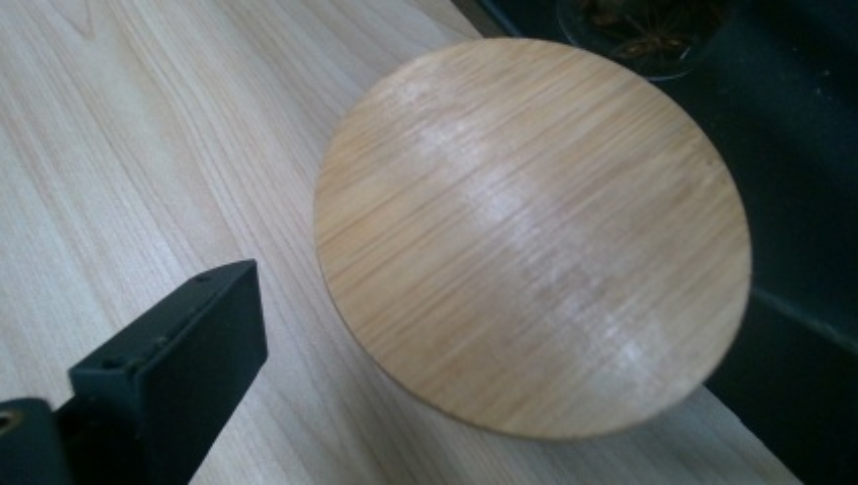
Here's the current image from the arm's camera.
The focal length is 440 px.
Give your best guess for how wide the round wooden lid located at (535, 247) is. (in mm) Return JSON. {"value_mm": 65}
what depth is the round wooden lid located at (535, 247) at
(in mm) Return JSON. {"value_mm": 64}
